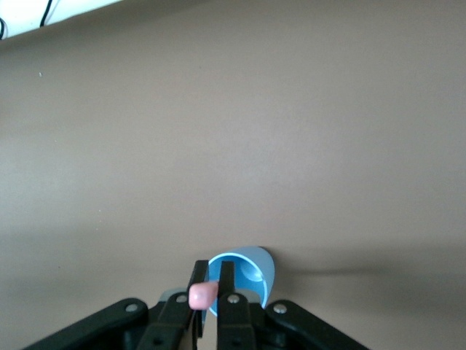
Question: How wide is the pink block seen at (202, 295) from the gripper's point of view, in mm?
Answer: 13 mm

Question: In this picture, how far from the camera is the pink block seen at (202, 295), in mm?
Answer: 119 mm

